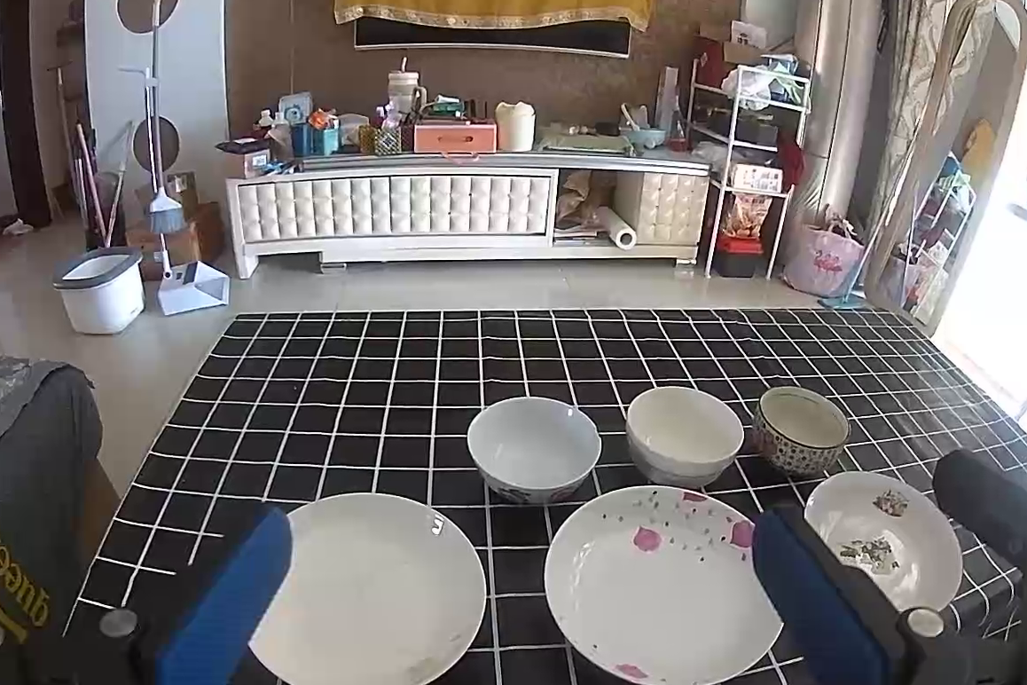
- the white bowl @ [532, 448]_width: 0.108 meters.
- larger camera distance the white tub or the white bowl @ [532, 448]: The white tub.
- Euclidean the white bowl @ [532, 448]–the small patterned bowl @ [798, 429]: 0.277 meters.
